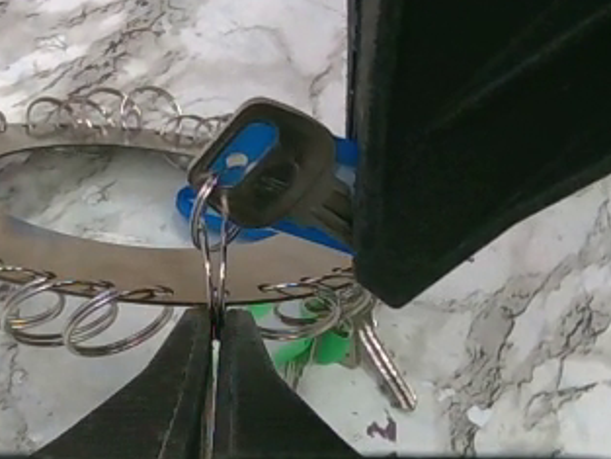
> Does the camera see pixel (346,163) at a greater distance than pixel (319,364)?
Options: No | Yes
No
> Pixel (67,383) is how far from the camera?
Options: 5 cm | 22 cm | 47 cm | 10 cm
22 cm
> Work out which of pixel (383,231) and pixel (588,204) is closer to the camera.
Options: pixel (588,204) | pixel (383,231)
pixel (383,231)
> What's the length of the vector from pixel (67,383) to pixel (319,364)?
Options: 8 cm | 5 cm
8 cm
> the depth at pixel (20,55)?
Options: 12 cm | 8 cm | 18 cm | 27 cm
27 cm
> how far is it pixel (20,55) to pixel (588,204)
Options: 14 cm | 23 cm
23 cm
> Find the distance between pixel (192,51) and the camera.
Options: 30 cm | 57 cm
30 cm
